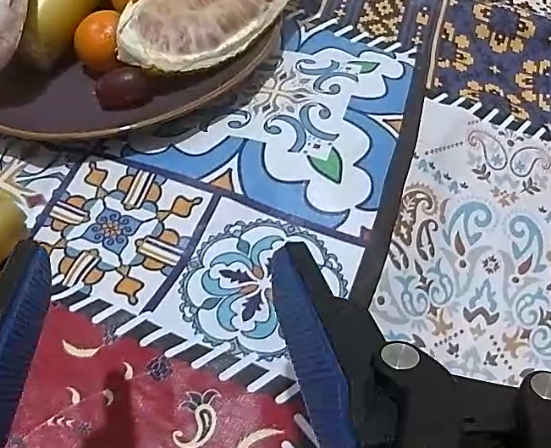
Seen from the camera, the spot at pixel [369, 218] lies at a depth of 9in.
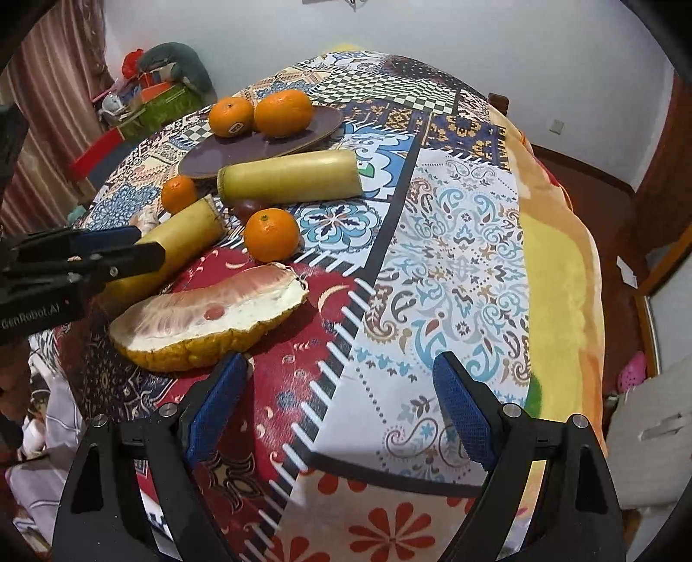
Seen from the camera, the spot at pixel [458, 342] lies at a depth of 5in.
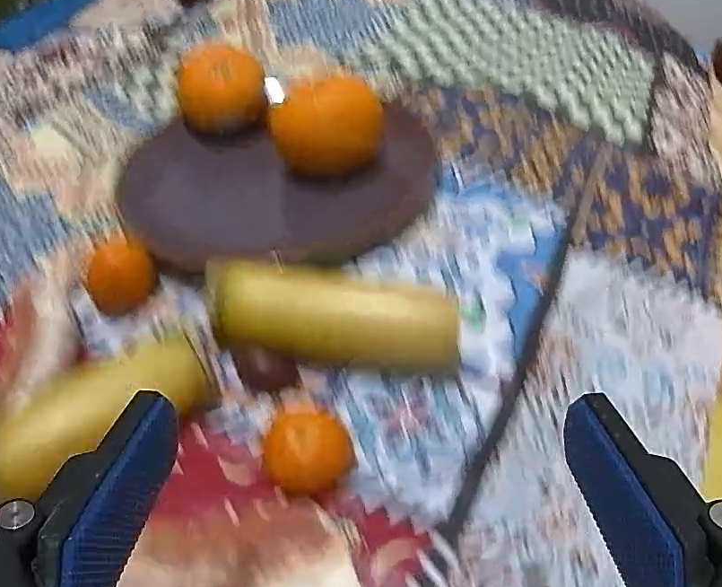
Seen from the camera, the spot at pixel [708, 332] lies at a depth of 10in.
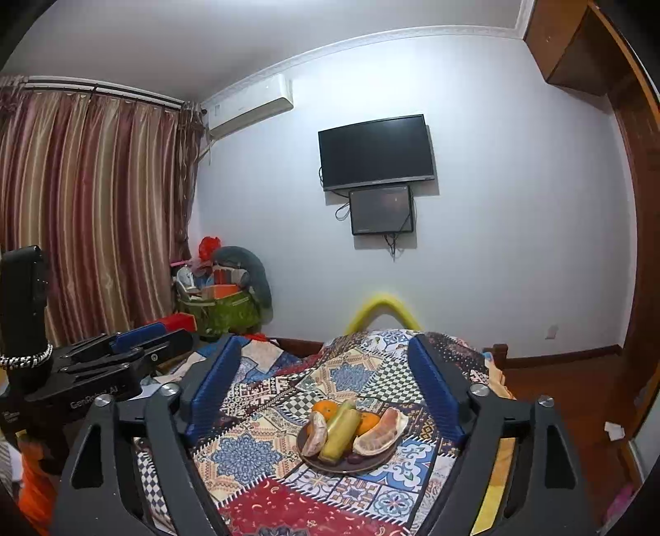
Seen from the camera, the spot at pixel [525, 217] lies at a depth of 47in.
